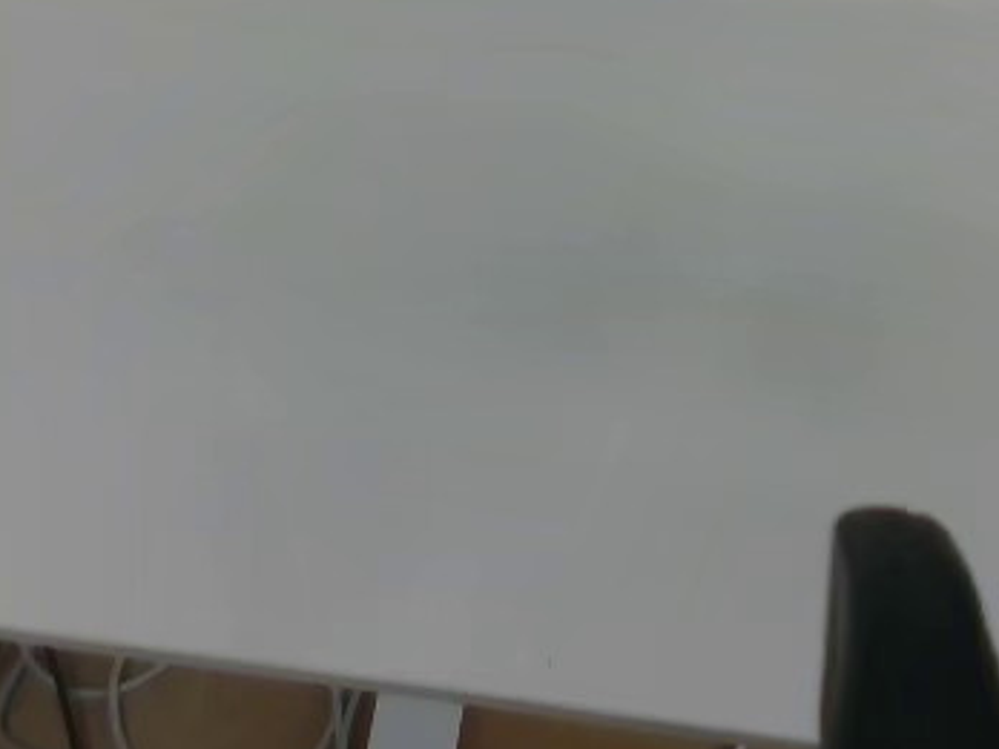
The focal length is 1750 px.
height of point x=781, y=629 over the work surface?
0 mm
